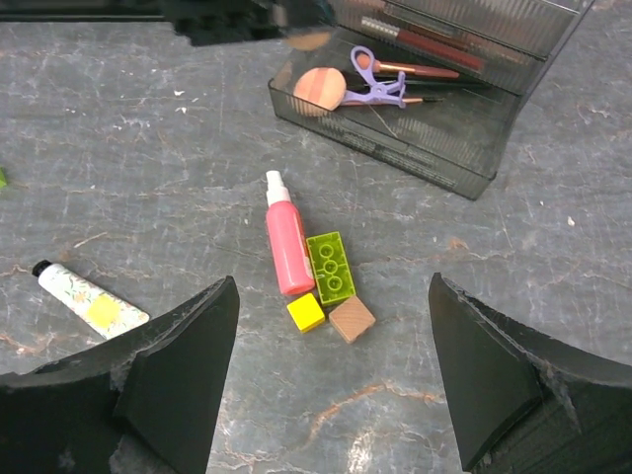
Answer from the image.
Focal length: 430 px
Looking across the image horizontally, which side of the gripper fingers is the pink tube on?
left
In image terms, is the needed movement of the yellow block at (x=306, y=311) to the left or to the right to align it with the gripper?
right
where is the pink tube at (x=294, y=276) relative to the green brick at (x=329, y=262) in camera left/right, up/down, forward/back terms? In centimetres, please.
left: 3.1 cm, down: 1.2 cm, back: 1.5 cm
